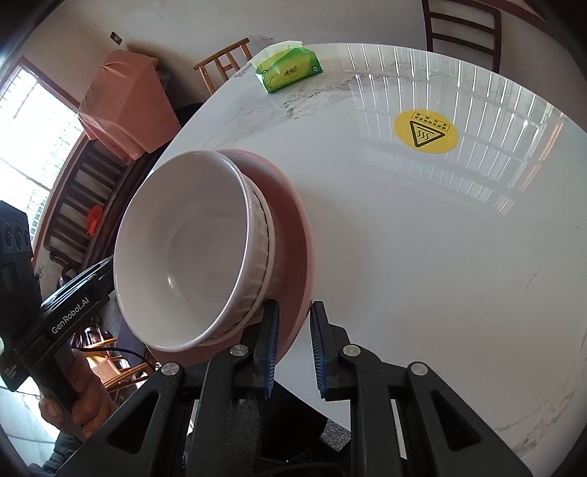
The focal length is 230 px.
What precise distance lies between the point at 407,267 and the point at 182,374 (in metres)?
0.21

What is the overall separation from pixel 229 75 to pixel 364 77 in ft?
4.18

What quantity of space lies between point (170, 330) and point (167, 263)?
5.4 centimetres

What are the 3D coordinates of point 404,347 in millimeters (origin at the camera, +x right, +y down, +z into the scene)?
(108, 94, 185)

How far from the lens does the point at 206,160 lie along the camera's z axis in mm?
121

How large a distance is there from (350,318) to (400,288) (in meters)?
0.06

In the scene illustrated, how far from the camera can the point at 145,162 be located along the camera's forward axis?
1.80m

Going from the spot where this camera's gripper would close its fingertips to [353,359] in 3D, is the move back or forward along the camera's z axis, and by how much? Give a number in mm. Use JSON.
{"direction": "back", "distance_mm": 57}

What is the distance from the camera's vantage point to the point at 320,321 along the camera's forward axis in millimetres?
99

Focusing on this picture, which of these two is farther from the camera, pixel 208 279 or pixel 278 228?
pixel 208 279

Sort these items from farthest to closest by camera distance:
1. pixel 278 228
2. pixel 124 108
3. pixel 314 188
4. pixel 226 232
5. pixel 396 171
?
pixel 124 108 → pixel 314 188 → pixel 396 171 → pixel 226 232 → pixel 278 228

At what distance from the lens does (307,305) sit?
11.7cm

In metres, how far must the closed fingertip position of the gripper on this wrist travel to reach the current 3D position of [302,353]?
0.12

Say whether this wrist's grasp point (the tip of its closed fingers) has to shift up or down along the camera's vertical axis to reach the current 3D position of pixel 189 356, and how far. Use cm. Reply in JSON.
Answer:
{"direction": "down", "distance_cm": 3.2}

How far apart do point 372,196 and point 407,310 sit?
134 millimetres

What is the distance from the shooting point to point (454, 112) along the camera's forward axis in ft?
0.78

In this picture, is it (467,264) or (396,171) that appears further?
(396,171)

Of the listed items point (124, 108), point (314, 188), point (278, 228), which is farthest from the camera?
point (124, 108)

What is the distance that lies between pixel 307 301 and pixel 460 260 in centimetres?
18.1

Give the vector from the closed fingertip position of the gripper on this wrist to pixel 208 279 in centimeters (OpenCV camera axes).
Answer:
(-5.9, -1.6, 1.9)

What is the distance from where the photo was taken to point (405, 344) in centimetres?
18.5

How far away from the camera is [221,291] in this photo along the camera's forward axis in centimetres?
14.3

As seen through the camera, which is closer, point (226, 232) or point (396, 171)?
point (226, 232)

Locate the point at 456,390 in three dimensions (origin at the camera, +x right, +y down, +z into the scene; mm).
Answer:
(161, 138, 144)

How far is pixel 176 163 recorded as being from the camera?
0.413 ft

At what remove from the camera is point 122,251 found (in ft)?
0.42

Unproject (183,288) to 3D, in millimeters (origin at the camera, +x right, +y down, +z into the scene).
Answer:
(-79, 28, 149)
